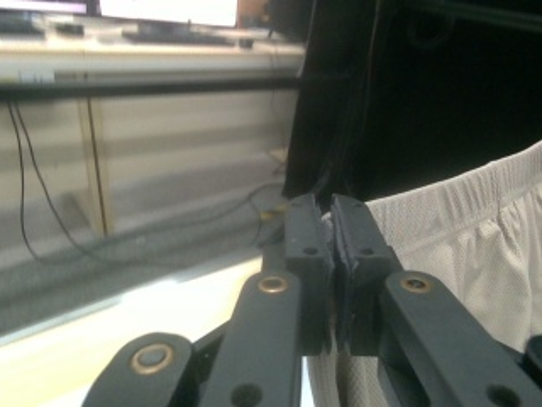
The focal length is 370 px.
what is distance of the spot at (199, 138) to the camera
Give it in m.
Roughly 1.66 m.
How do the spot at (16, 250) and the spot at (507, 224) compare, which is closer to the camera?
The spot at (507, 224) is closer.
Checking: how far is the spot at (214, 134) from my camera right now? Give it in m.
About 1.70 m.
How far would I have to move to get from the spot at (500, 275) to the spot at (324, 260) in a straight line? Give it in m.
Estimated: 0.14 m.
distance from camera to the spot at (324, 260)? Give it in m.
0.08 m from the camera.
